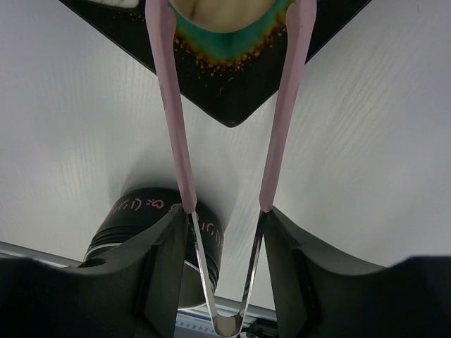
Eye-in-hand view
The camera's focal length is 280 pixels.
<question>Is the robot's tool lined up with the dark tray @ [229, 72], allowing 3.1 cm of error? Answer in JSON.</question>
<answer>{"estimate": false}</answer>
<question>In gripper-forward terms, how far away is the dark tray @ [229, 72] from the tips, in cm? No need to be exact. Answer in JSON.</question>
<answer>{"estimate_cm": 6}</answer>
